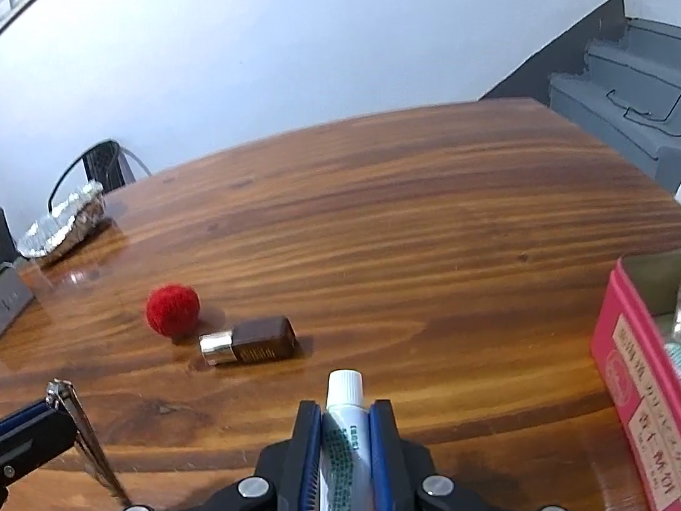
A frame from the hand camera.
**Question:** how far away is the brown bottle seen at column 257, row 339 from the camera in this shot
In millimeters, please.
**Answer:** 229 millimeters

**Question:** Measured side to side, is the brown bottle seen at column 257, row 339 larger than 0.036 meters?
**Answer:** no

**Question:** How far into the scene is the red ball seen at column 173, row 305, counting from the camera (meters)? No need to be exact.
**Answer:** 0.26 meters

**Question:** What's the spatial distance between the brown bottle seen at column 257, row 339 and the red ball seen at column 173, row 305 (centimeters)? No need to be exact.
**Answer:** 8 centimeters

